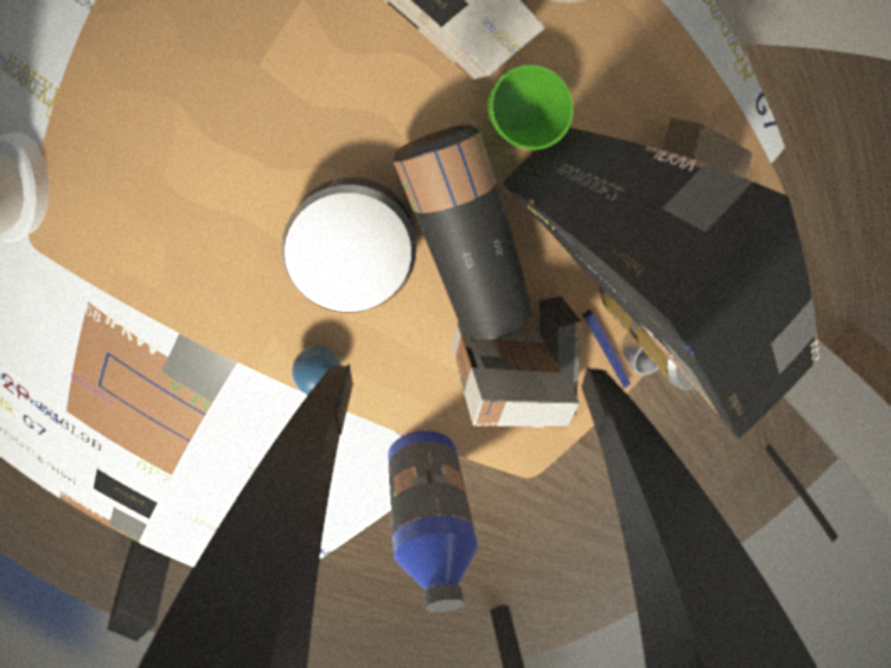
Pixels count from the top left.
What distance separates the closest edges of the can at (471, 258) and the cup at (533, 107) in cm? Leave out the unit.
0.9
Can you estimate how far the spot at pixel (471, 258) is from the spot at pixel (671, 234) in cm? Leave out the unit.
12.7
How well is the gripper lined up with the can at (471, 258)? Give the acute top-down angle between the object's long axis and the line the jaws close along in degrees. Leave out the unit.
69
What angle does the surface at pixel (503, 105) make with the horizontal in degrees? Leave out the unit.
0
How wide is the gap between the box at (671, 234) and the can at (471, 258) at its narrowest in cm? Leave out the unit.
0.9
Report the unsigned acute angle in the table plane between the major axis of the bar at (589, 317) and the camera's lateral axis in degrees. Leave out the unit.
53
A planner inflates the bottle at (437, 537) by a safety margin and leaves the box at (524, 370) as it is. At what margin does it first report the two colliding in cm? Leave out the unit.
9.7
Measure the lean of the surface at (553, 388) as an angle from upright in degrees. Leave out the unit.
0
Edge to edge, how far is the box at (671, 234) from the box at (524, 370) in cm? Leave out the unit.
6.3
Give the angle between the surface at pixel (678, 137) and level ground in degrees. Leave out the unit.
90
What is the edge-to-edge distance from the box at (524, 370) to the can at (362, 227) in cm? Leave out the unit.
6.3
